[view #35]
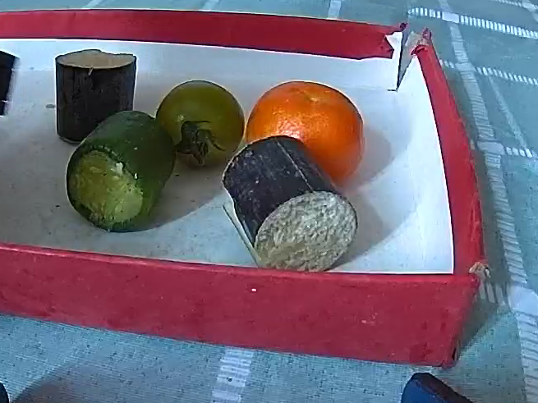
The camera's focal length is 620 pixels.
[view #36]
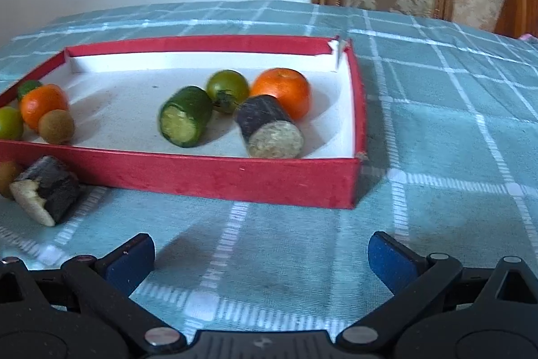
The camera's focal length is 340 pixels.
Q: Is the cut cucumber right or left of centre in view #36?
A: left
